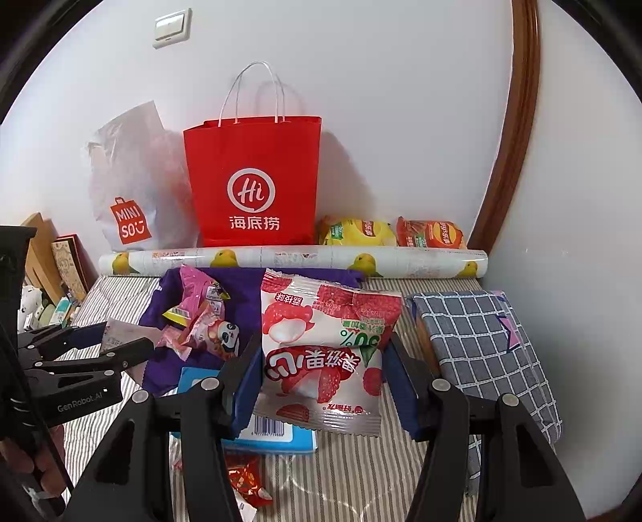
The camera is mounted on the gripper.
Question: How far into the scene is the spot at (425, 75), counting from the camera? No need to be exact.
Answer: 36 cm

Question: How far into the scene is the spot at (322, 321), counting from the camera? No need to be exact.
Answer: 10 cm

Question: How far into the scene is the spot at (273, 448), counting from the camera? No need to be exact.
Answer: 19 cm

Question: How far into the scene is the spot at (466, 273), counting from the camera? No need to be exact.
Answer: 47 cm

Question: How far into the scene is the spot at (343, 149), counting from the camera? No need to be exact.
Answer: 47 cm

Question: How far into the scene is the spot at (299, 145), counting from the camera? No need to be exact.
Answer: 35 cm

